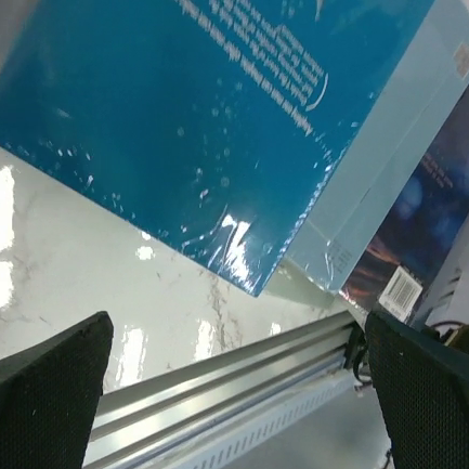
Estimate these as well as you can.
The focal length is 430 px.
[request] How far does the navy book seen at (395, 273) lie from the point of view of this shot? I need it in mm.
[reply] 314 mm
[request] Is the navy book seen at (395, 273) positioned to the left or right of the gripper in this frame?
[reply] right
